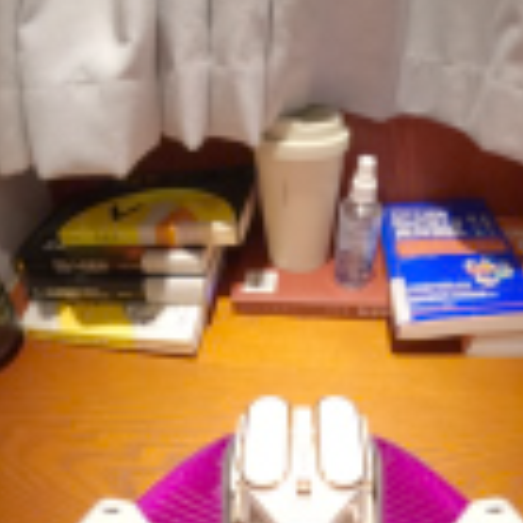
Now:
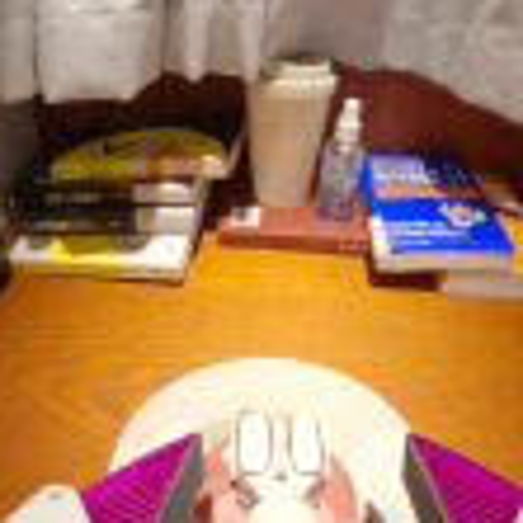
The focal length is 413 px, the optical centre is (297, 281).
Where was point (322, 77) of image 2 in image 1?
[333, 134]
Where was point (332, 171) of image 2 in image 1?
[348, 235]
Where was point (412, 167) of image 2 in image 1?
[435, 218]
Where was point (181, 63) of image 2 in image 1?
[179, 130]
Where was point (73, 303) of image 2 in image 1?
[85, 376]
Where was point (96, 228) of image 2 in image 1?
[106, 297]
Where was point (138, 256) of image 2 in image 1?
[149, 328]
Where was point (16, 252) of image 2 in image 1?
[26, 319]
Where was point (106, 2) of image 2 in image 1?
[90, 71]
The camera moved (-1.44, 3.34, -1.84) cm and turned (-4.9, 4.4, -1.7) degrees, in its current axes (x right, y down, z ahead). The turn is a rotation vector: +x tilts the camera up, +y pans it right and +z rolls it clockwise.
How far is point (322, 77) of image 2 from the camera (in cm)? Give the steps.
Match in image 1: (333, 134)
Lens distortion: too large to triangulate
Depth ~ 36.0 cm
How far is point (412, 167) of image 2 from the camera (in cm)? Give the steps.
Match in image 1: (435, 218)
Lens distortion: too large to triangulate
Depth ~ 49.9 cm
